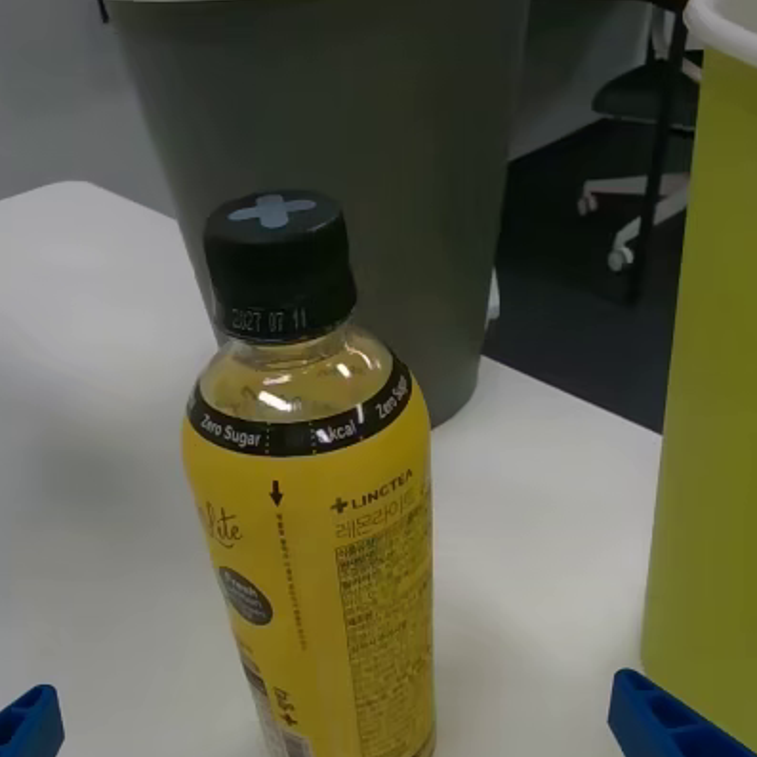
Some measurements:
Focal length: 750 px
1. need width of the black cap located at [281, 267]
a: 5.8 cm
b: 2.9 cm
b
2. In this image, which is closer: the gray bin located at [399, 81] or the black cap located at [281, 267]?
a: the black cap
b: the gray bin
a
